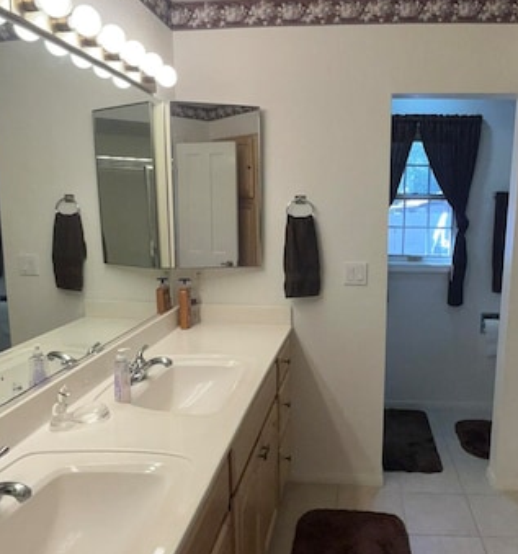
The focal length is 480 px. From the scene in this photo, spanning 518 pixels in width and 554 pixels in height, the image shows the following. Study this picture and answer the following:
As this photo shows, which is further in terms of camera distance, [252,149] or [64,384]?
[252,149]

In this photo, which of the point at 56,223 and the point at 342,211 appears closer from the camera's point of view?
the point at 56,223

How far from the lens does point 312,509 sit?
231cm

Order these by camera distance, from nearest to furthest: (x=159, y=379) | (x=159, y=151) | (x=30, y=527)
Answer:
(x=30, y=527)
(x=159, y=379)
(x=159, y=151)

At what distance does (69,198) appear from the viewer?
1.65 m

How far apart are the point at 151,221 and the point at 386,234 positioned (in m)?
1.09

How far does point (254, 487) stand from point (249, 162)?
1434 mm

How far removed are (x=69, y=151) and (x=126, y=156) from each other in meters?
0.36

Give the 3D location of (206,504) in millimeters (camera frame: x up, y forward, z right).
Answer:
(-519, 1103, -114)

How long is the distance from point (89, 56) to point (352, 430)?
2025 millimetres

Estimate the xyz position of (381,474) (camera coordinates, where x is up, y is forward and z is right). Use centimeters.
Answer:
(-105, 249, 66)

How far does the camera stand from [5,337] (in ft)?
4.48

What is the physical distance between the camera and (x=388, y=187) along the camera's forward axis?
226cm

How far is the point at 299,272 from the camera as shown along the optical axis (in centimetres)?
230

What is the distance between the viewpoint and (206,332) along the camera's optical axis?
2338 millimetres

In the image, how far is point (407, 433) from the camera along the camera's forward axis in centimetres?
303

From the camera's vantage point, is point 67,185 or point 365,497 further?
point 365,497

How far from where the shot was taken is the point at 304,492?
2452 millimetres

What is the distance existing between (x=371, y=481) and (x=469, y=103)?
2.45 meters

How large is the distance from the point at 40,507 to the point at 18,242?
717mm

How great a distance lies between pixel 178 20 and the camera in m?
2.31

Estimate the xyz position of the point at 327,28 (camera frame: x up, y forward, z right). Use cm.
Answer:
(112, 220, 32)

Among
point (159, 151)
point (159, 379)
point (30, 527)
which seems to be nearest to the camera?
point (30, 527)
